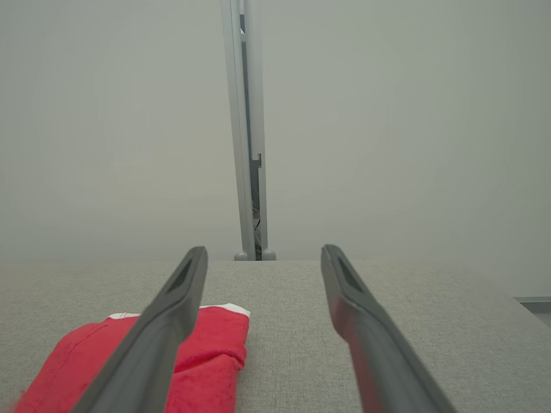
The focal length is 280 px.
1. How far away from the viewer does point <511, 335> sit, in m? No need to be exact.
0.29 meters
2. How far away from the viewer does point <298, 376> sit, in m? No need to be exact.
0.24 meters
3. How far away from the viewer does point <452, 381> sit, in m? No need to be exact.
0.23 meters
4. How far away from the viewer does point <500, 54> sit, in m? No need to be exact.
0.61 meters
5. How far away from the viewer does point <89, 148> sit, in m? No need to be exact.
0.66 meters
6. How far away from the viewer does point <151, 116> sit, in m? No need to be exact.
0.64 meters
